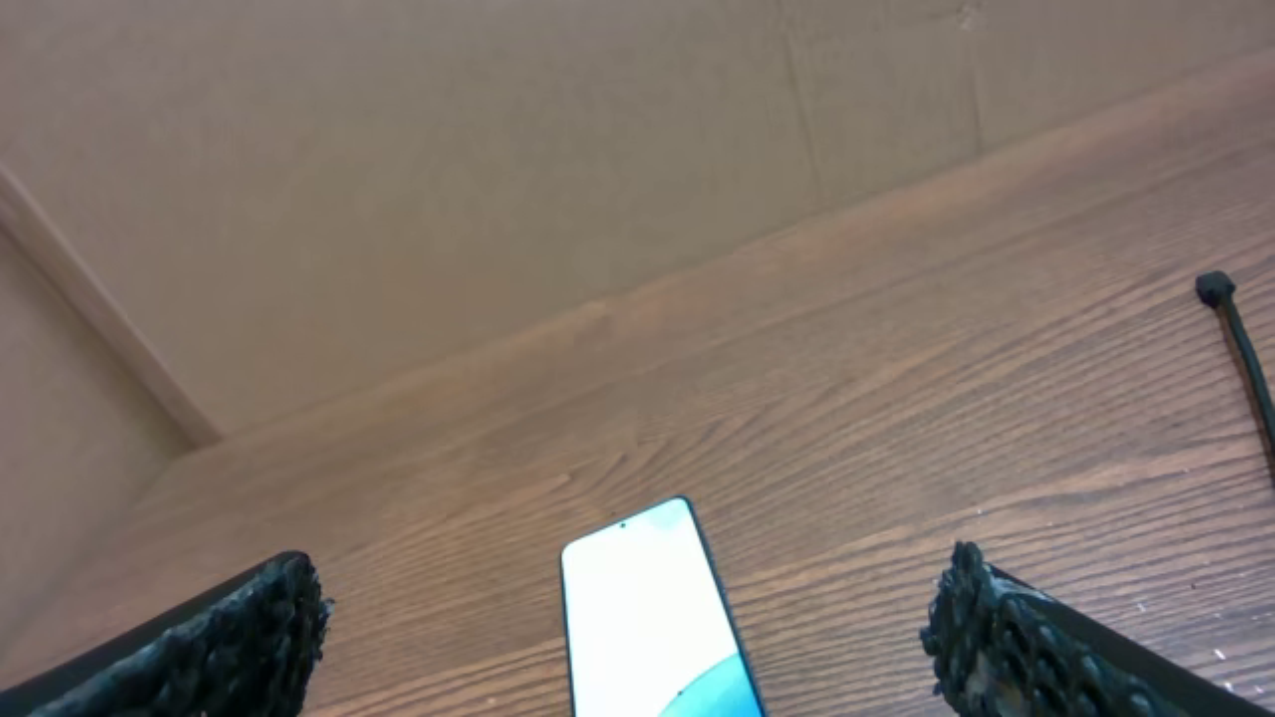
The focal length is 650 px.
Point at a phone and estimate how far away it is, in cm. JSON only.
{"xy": [658, 660], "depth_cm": 26.7}
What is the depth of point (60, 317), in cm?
62.8
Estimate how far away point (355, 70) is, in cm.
53.5
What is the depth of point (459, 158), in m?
0.57
